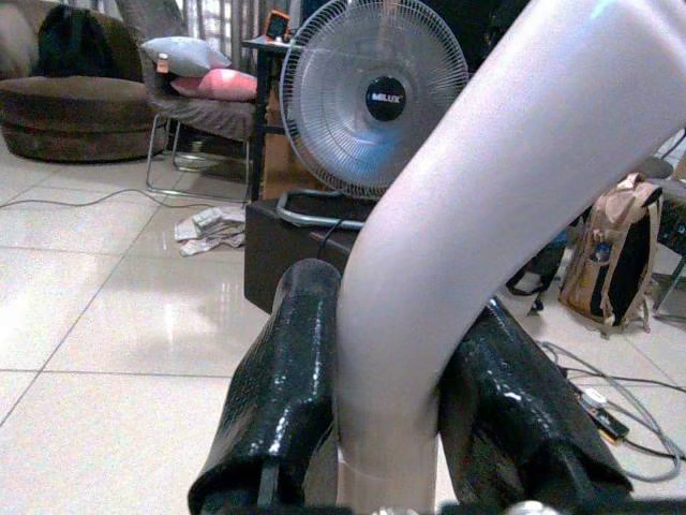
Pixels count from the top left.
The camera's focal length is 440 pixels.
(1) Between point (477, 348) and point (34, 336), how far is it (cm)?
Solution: My estimate is 108.8 centimetres.
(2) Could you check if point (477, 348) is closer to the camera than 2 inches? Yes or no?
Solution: no
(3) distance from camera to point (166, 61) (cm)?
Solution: 142.7 centimetres from the camera.
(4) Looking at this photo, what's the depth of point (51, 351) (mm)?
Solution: Estimated at 882 millimetres.
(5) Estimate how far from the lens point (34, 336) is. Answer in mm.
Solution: 910 millimetres, roughly.
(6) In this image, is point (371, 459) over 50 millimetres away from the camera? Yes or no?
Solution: yes
